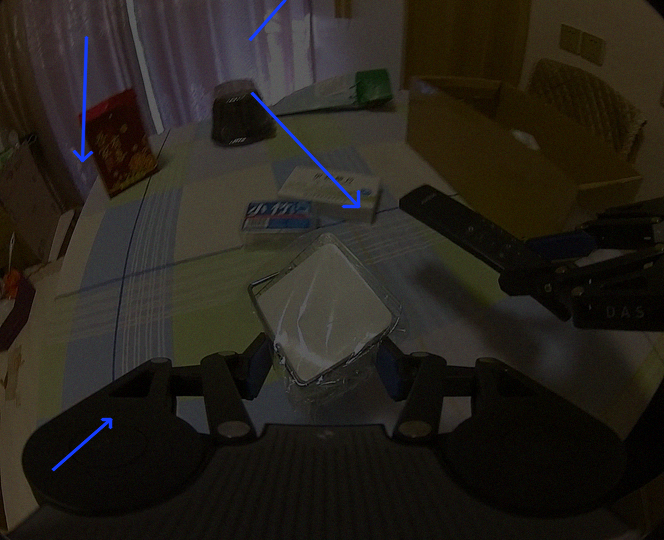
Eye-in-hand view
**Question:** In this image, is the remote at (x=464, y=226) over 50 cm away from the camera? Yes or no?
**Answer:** No.

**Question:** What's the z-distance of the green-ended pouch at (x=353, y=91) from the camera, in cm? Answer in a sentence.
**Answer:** From the viewpoint of this photo, the green-ended pouch at (x=353, y=91) is 58.4 cm away.

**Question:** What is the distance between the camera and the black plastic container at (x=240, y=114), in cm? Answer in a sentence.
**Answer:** Along the camera's viewing axis, the black plastic container at (x=240, y=114) is 49.1 cm out.

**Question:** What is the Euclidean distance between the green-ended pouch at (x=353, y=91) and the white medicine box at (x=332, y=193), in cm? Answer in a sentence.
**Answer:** From the green-ended pouch at (x=353, y=91) to the white medicine box at (x=332, y=193) it is 35.9 cm.

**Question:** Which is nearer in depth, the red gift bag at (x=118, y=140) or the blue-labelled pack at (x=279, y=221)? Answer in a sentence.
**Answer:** Depth-wise, of the red gift bag at (x=118, y=140) and the blue-labelled pack at (x=279, y=221), the nearer is the blue-labelled pack.

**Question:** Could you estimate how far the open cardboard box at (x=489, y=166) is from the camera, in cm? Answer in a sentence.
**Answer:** The distance from the camera to the open cardboard box at (x=489, y=166) is 31.8 cm.

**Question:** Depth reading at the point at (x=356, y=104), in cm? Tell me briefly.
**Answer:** The camera depth at the point at (x=356, y=104) is 59.7 cm.

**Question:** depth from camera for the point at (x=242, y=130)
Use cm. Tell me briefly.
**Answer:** The depth of the point at (x=242, y=130) is 50.6 cm.

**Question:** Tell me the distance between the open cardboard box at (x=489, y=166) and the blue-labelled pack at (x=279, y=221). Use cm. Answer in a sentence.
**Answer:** A string stretched from the open cardboard box at (x=489, y=166) to the blue-labelled pack at (x=279, y=221) would measure 25.4 cm.

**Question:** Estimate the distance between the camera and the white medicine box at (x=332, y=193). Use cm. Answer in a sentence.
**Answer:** Seen from the camera, the white medicine box at (x=332, y=193) lies at a depth of 36.8 cm.

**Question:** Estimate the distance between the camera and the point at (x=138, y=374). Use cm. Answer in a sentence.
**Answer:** In camera coordinates, the point at (x=138, y=374) has a depth of 7.8 cm.

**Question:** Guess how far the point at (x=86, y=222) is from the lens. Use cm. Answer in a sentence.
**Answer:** The point at (x=86, y=222) appears at a camera distance of 39.6 cm.

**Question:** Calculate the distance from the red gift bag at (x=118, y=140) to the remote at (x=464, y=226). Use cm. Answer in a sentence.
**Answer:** distance from the red gift bag at (x=118, y=140) to the remote at (x=464, y=226) is roughly 49.9 cm

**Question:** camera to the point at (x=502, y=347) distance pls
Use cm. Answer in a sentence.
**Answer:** The point at (x=502, y=347) lies at roughly 24.6 cm from the camera.

